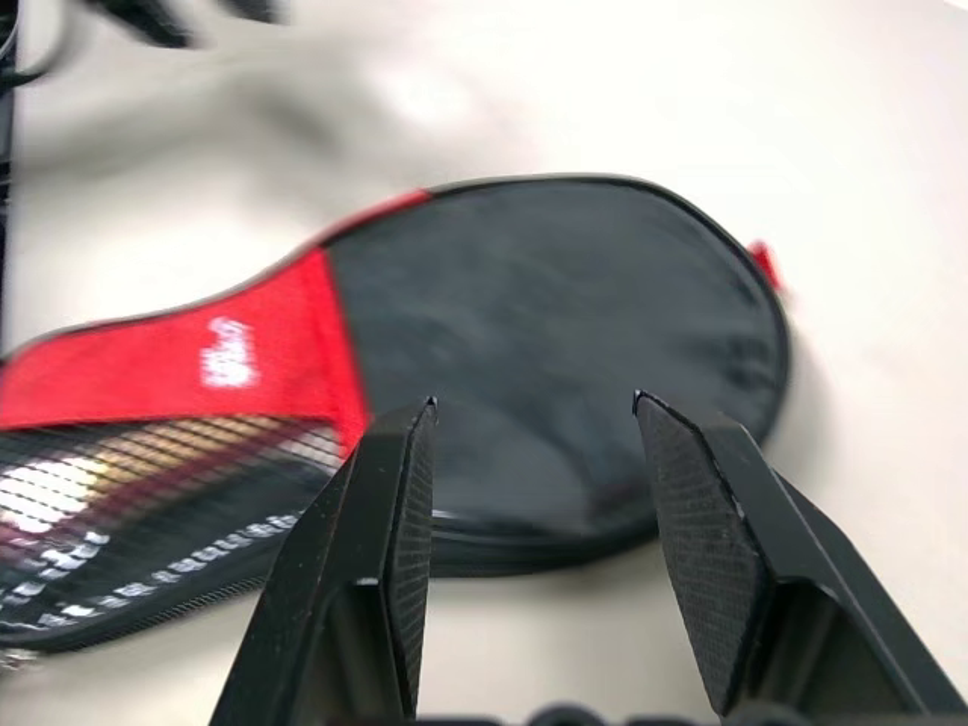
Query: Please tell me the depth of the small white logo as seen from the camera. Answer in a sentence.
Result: The depth of the small white logo is 206mm.
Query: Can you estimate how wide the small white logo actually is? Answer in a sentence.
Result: From the image, the width of the small white logo is estimated at 18mm.
